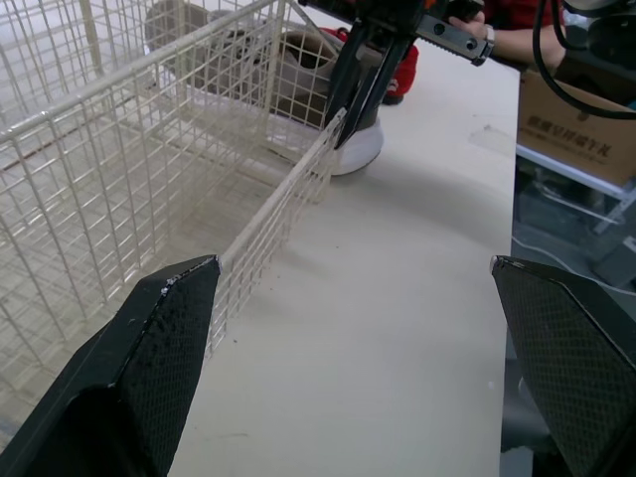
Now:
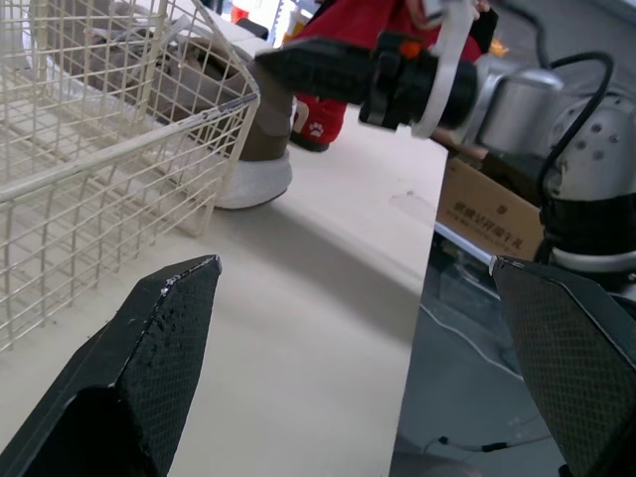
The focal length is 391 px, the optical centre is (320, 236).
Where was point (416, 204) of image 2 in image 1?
[495, 137]
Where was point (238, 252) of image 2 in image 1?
[352, 209]
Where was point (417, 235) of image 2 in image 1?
[500, 168]
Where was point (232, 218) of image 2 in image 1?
[343, 182]
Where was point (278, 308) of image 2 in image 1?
[396, 250]
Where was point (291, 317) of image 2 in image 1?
[407, 256]
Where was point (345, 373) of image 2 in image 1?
[458, 294]
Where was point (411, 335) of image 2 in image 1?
hidden
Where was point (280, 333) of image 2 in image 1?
[402, 269]
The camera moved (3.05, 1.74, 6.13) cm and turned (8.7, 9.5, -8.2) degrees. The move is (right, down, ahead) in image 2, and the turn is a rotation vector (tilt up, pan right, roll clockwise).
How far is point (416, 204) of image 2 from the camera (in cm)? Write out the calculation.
Match in image 1: (495, 137)
Lens distortion: small
Without the rotation = (495, 137) rotated by (-8.7, -9.5, 8.2) degrees = (426, 221)
Shift in y = 221 - 204 = 17 px
Pixels from centre = 221 - 236 = -15 px
Depth = (focal length · move down - pixels from centre · move ahead) / shift = (391 · 1.74 - (-15) · 6.13) / 17 = (680.34 - (-91.95)) / 17 = 772.29 / 17 = 45.4 cm
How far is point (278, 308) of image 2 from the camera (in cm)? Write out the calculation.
Match in image 1: (396, 250)
Lens distortion: small
Without the rotation = (396, 250) rotated by (-8.7, -9.5, 8.2) degrees = (324, 316)
Shift in x = 324 - 278 = 46 px
Pixels from centre = 324 - 320 = 4 px
Depth = (focal length · move right - pixels from centre · move ahead) / shift = (391 · 3.05 - 4 · 6.13) / 46 = (1192.55 - 24.52) / 46 = 1168.03 / 46 = 25.4 cm
